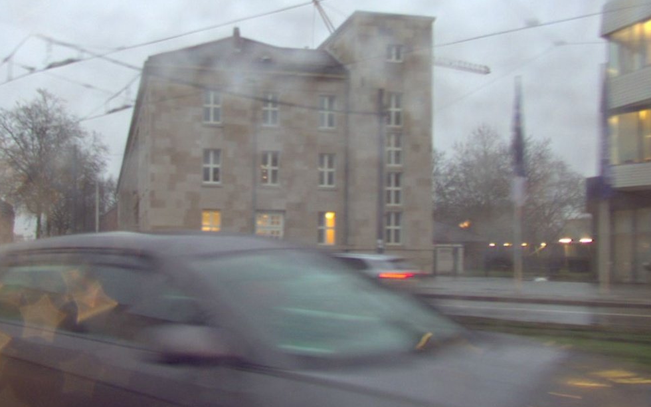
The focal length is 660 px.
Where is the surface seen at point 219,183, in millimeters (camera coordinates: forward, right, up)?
(43475, -7050, 1309)

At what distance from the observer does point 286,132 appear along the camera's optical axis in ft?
134

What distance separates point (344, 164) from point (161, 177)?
11331 millimetres

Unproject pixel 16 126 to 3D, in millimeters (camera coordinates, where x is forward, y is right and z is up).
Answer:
(65137, -31789, 7824)

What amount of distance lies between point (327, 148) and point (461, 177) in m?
33.0

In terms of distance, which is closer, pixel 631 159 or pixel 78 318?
pixel 78 318

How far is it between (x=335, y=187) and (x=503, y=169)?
34.6m

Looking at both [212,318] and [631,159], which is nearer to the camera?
[212,318]

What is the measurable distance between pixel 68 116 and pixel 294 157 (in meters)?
34.3

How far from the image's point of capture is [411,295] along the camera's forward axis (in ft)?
11.4

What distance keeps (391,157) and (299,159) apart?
5593 mm

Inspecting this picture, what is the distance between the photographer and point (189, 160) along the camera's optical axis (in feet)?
127

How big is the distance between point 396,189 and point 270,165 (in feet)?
30.5

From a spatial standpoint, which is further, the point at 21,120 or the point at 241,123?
the point at 21,120

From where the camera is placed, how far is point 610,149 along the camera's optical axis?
868 inches

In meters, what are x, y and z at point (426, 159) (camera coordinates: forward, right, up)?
(42.00, 5.93, 2.54)

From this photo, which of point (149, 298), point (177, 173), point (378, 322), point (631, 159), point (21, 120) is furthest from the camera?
point (21, 120)

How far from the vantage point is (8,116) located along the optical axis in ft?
202

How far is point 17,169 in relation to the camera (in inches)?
2649

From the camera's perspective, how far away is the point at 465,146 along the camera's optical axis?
70167 mm

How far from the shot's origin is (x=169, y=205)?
37982mm

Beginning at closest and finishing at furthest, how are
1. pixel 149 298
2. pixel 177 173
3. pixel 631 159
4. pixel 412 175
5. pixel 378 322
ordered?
pixel 149 298 → pixel 378 322 → pixel 631 159 → pixel 177 173 → pixel 412 175

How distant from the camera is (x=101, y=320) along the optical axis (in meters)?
4.10
